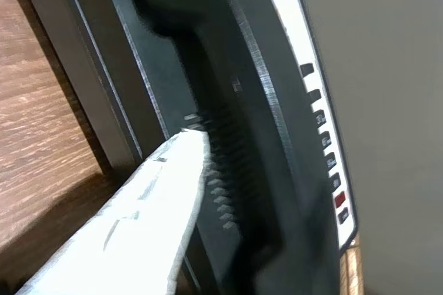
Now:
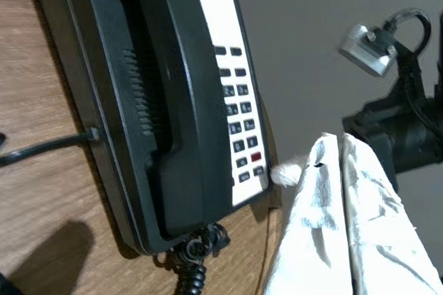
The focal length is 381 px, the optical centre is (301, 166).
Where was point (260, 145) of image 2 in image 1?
[344, 182]
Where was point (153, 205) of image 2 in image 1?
out of view
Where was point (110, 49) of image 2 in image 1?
[166, 116]
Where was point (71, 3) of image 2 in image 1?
[99, 50]
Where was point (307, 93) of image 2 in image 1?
[342, 76]
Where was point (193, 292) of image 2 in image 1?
out of view
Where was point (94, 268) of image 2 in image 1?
out of view
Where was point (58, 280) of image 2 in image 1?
out of view
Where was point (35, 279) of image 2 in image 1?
out of view
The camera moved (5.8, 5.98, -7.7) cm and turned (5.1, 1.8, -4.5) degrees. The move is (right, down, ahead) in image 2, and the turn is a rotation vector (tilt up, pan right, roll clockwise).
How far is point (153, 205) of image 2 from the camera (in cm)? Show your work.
Same point in image 1: out of view, so can't triangulate
Depth by eye ≈ 24.7 cm
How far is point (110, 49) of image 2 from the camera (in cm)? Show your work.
Same point in image 1: (166, 116)
Lens distortion: small
Corrected for the turn = (166, 116) rotated by (-5.1, -1.8, 4.5) degrees = (157, 139)
Shift in y = 139 - 49 = 90 px
Pixels from centre = 139 - 166 = -27 px
Depth = (focal length * move down - pixels from centre * move ahead) / shift = (381 * 5.98 - (-27) * (-7.7)) / 90 = (2278.38 - 207.9) / 90 = 2070.48 / 90 = 23.0 cm
